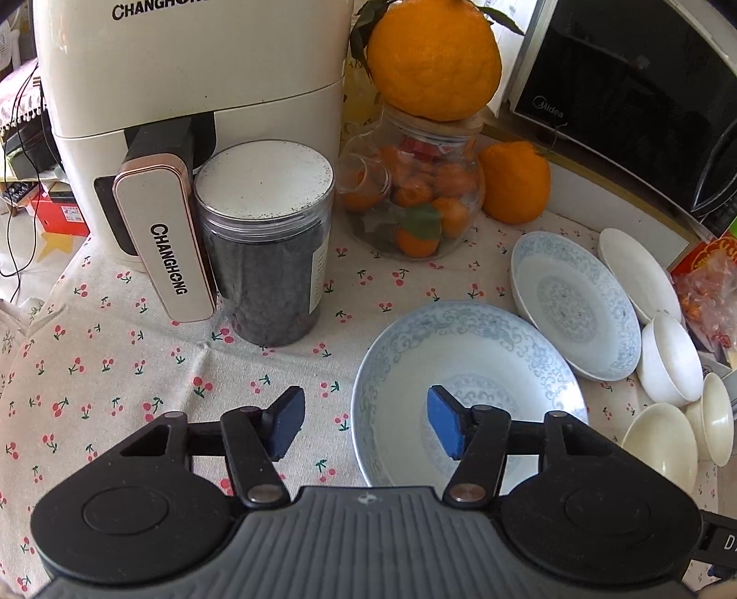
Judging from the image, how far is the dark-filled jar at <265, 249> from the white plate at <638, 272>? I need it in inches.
~20.1 inches.

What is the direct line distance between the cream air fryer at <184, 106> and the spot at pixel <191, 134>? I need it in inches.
~0.7 inches.

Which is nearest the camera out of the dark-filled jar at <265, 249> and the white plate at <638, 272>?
The dark-filled jar.

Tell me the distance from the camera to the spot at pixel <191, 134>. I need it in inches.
~5.6 inches.

